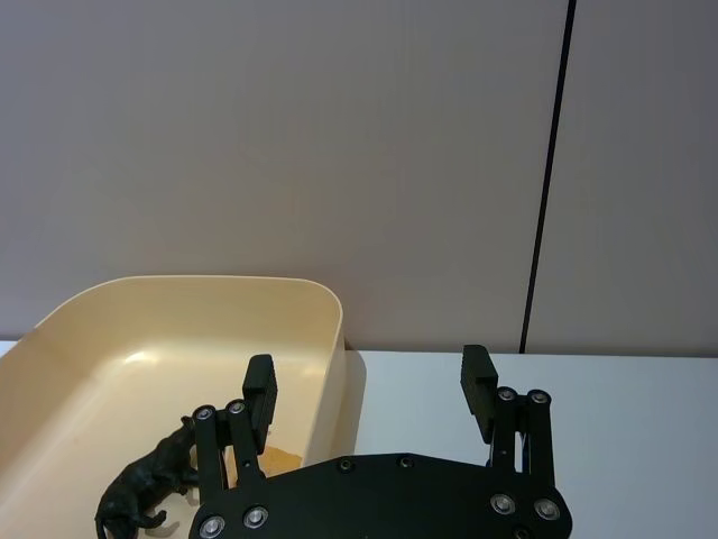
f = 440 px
| spatial distance the box located at (226, 309) to point (359, 188) (centimeters) | 16.7 |
| deeper object, point (562, 71) vs the box located at (226, 309) | box located at (226, 309) |
| farther object (point (611, 482) | point (476, 335)) | point (476, 335) |
| line length point (476, 335) to the panther located at (147, 490) (centimeters) | 28.1 |
| 3D distance between point (98, 371) and point (611, 482) (centimeters) | 42.6 |
| the panther located at (147, 490) distance to camera (centimeters) | 29.5 |
| nearest to cam (point (98, 371)|point (154, 45)) | point (154, 45) |
| measured depth of point (359, 188) (centimeters) | 32.6 |
